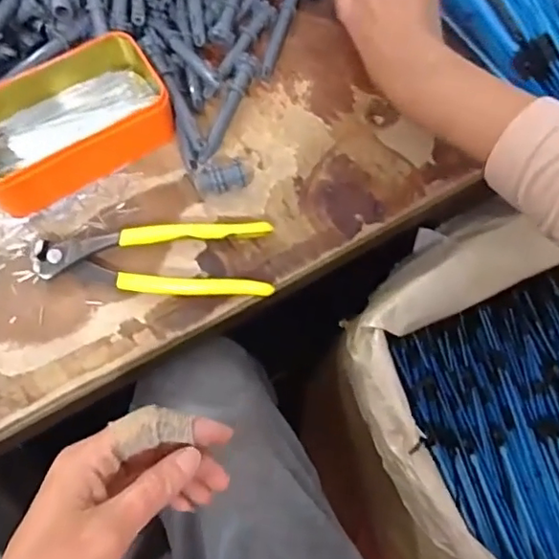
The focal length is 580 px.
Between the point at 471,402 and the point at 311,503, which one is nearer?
the point at 311,503

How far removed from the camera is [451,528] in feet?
1.350

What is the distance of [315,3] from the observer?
0.495 m

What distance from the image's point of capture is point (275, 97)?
0.471 meters

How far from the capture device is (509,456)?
1.895 feet

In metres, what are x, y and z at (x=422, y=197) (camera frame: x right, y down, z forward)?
(0.109, -0.063, 0.445)

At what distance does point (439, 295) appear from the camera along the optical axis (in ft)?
1.503

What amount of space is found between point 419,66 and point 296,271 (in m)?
0.165

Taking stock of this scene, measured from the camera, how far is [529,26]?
44.3cm

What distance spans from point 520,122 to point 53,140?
1.096 feet

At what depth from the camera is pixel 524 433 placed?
58.1 cm

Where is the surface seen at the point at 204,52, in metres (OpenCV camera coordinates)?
(-0.062, -0.187, 0.477)

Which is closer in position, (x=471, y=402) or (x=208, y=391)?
(x=208, y=391)

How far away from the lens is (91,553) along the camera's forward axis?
28.0 centimetres

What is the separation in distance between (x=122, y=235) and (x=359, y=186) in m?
0.181

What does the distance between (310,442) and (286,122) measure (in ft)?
1.914

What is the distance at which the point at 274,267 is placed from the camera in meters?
0.428

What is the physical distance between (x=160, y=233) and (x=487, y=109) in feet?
0.774

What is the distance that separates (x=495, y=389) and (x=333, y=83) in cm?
34.4

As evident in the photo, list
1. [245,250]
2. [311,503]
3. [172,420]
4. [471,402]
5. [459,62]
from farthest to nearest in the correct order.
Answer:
1. [471,402]
2. [311,503]
3. [245,250]
4. [459,62]
5. [172,420]

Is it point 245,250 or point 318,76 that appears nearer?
point 245,250

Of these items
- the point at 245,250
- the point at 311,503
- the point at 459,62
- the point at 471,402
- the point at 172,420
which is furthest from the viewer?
the point at 471,402

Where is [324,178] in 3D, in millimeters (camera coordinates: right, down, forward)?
(35, -78, 450)
